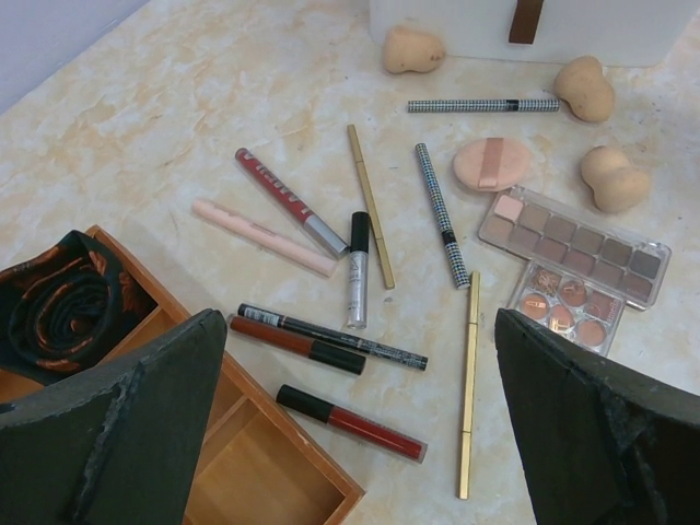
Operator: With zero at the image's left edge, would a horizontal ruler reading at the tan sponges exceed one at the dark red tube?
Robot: yes
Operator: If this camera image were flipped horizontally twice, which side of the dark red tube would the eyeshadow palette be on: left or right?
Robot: right
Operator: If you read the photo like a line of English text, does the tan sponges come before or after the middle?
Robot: after
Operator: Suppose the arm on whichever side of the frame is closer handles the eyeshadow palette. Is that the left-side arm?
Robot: no
